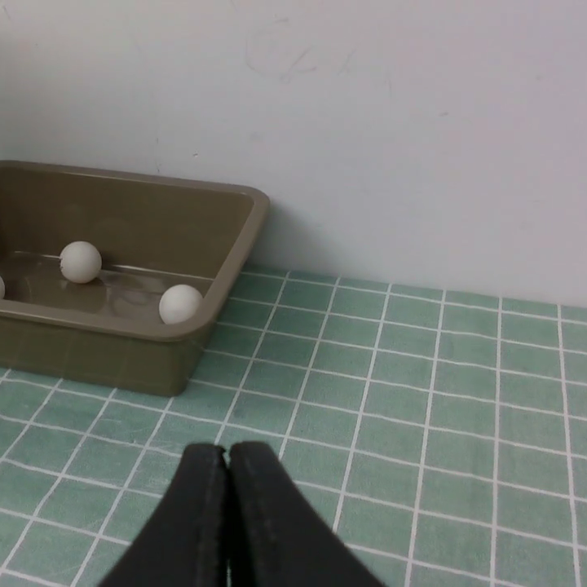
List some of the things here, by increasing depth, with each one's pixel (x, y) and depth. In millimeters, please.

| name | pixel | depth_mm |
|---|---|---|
| white ball | [179, 302] | 642 |
| white ball | [81, 262] | 705 |

